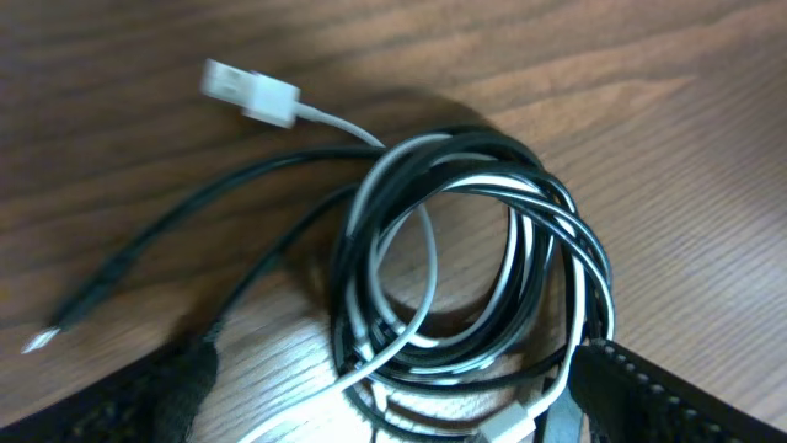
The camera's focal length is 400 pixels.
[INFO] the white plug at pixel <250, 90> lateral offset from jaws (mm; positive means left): 44
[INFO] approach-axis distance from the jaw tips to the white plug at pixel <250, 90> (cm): 5.7
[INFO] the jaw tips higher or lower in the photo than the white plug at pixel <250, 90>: lower
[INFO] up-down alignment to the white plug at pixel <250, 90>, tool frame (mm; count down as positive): -55
